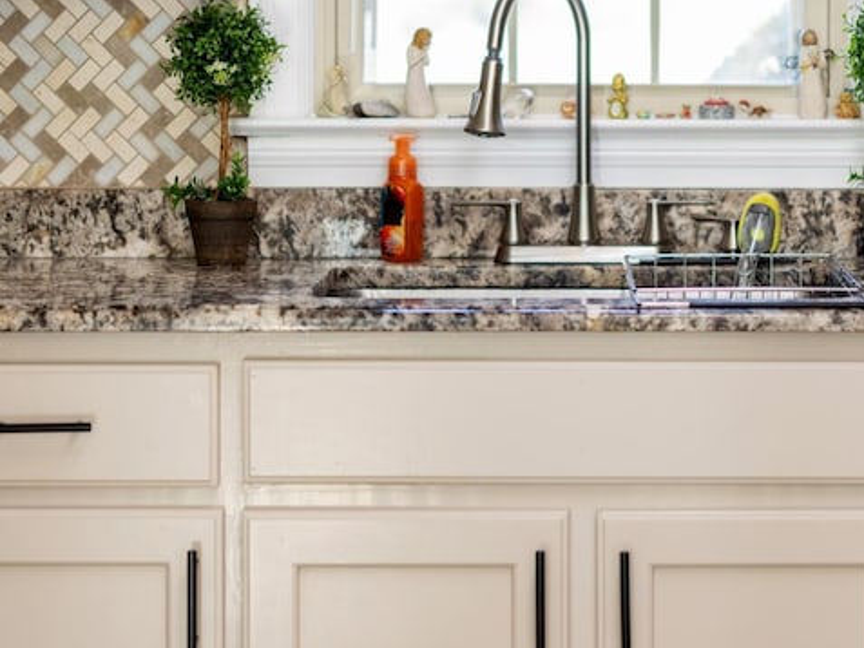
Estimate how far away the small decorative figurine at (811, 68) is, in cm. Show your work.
Endpoints: (812, 29), (812, 119)
Physical size ≈ 15.9 cm
Size in pixels = 119 - 29 = 90 px
Focal length ≈ 1680 px
Depth = focal length * physical size / size in pixels = 1680 * 15.9 / 90 = 296.8 cm
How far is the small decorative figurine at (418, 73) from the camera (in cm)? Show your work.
Endpoints: (419, 27), (419, 119)
Physical size ≈ 16.2 cm
Size in pixels = 119 - 27 = 92 px
Depth = focal length * physical size / size in pixels = 1680 * 16.2 / 92 = 295.8 cm
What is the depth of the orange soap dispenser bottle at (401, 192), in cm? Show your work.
Endpoints: (401, 134), (401, 264)
Physical size ≈ 21.7 cm
Size in pixels = 264 - 134 = 130 px
Depth = focal length * physical size / size in pixels = 1680 * 21.7 / 130 = 280.4 cm
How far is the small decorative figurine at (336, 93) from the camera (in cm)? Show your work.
Endpoints: (341, 64), (329, 117)
Physical size ≈ 9.7 cm
Size in pixels = sqrt((341 - 329)^2 + (117 - 64)^2) = 54 px
Depth = focal length * physical size / size in pixels = 1680 * 9.7 / 54 = 301.8 cm
